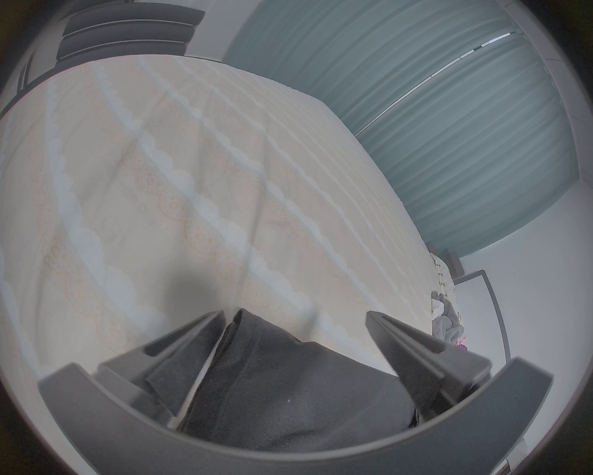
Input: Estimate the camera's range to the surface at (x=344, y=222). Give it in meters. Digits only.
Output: 0.240
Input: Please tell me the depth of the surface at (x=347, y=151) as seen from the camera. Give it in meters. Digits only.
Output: 0.506
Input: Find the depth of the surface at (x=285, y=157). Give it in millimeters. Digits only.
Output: 214
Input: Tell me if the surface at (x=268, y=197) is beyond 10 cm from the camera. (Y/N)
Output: Y
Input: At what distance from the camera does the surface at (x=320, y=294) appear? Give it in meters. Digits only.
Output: 0.148
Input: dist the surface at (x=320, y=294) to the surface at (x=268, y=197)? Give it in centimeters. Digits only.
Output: 10.7
